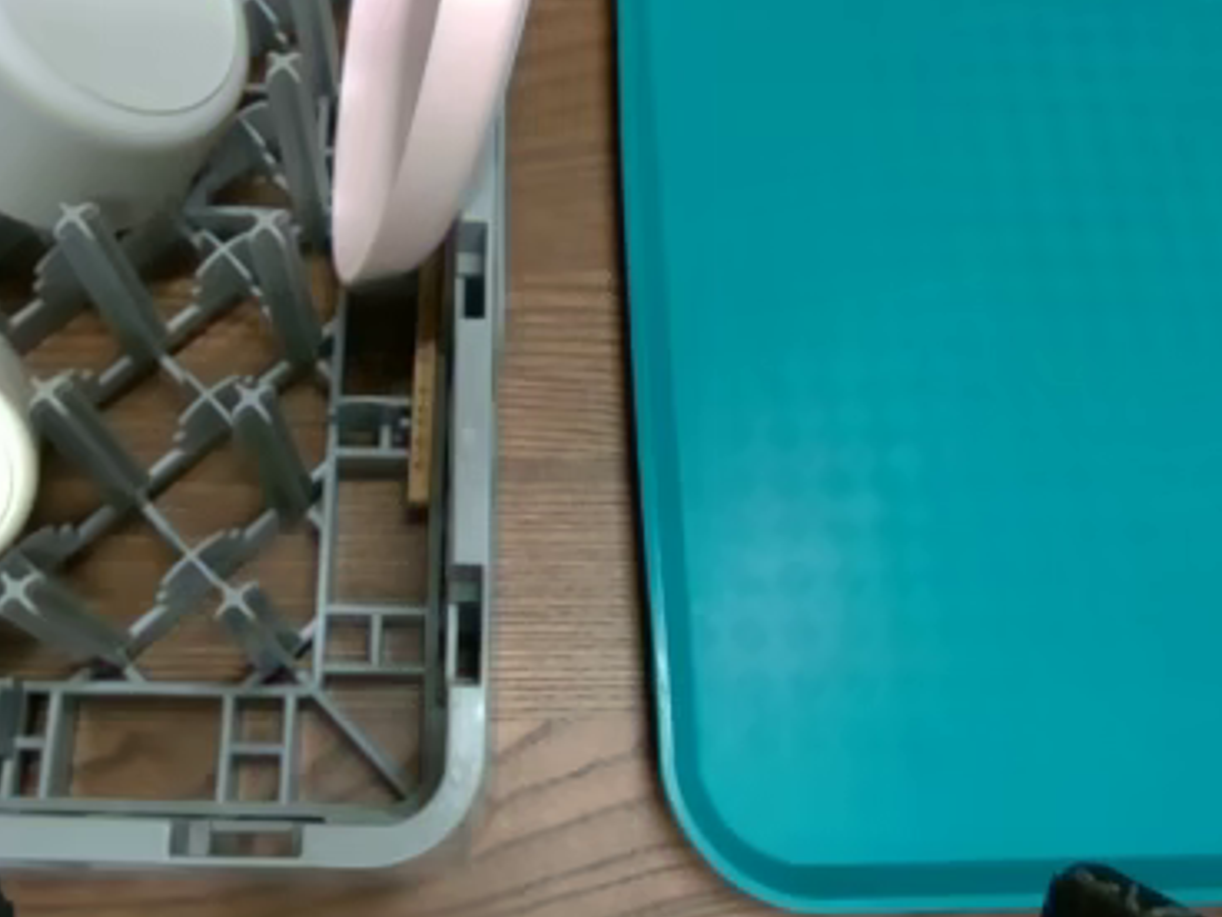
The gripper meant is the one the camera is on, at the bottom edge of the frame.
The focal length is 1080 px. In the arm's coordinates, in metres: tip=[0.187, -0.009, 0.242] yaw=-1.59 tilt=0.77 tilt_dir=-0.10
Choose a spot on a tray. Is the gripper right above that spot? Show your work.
Tray: pixel (1090, 609)
Spot straight below the gripper: (462, 880)
Offset right in the picture ≈ 0.216 m
Offset up in the picture ≈ 0.090 m
Picture right, in the arm's axes = (cos(yaw), sin(yaw)) = (cos(-1.59), sin(-1.59)) = (-0.019, -1.000)
Picture up, in the arm's axes = (-sin(yaw), cos(yaw)) = (1.000, -0.019)
Move = offset right · picture right + offset up · picture up = 0.216 · (-0.019, -1.000) + 0.090 · (1.000, -0.019) = (0.086, -0.218) m
Target = tip + move = (0.187, -0.009) + (0.086, -0.218) = (0.273, -0.227) m
Distance to move = √(0.086² + (-0.218)²) = 0.234 m
Lined up (within 0.02 m)? 0.234 ≥ 0.02, so no
